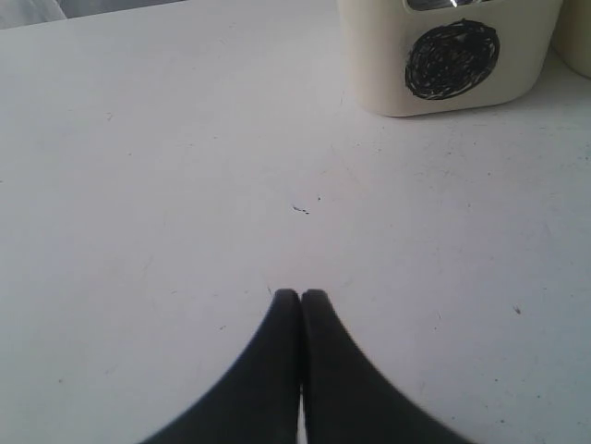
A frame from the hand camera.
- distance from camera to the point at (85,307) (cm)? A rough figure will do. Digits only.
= 29
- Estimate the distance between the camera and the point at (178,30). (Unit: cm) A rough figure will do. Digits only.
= 58
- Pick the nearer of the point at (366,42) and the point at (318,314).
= point at (318,314)
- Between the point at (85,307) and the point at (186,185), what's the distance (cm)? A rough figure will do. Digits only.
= 12
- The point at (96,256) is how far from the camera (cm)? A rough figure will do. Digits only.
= 32
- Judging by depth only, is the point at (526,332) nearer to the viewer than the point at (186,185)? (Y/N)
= Y
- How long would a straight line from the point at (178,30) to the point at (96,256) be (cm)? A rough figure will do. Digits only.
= 37
